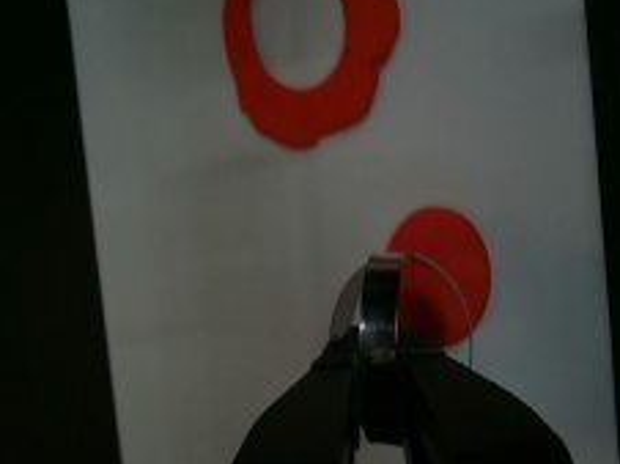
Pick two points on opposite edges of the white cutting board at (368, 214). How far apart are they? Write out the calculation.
Real size: about 26.8 cm
Endpoints: (97, 239), (597, 194)
Size in pixels = sqrt((597 - 97)^2 + (239 - 194)^2) = 502 px
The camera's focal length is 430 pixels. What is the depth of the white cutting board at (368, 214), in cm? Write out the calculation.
Depth = focal length * real size / size in pixels = 430 * 26.8 / 502 = 23.0 cm
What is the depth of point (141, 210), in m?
0.240
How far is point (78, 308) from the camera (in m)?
0.250
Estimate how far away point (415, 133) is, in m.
0.218
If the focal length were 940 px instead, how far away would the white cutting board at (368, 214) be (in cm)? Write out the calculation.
Depth = focal length * real size / size in pixels = 940 * 26.8 / 502 = 50.2 cm
